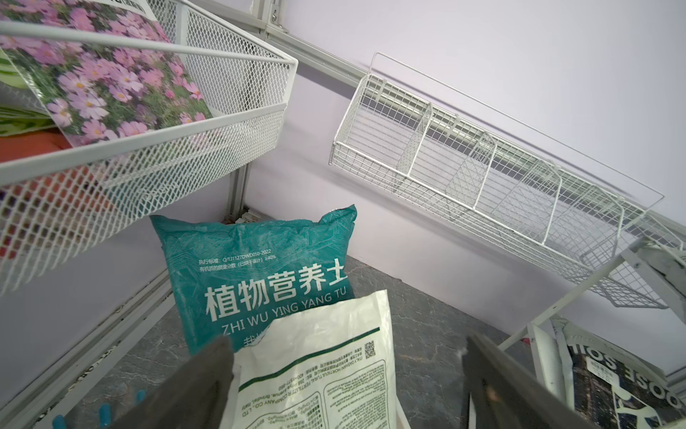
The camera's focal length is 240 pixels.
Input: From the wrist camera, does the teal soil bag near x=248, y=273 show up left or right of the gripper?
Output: left
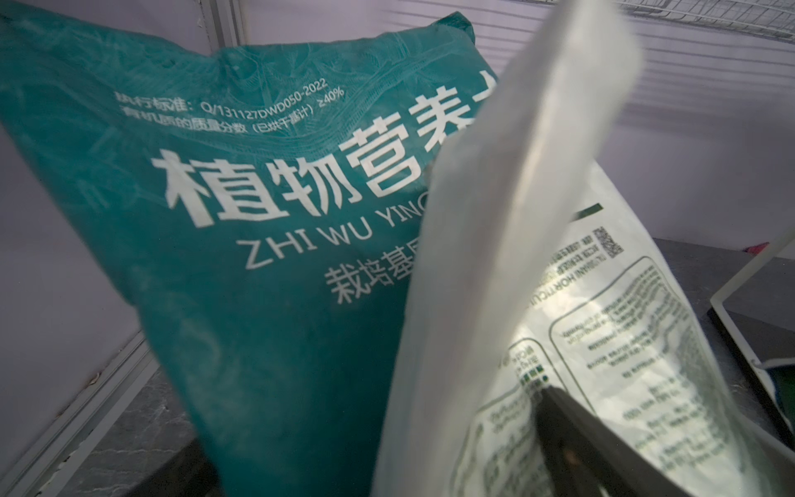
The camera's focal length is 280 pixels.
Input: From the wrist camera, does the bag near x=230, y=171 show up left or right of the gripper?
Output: left
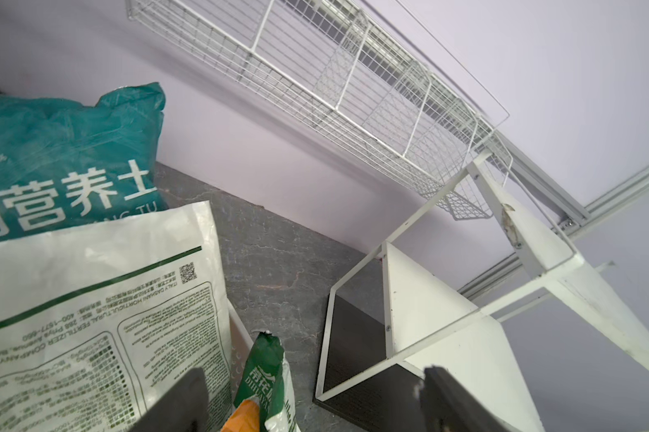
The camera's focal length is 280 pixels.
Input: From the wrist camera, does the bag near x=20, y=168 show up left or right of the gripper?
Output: left
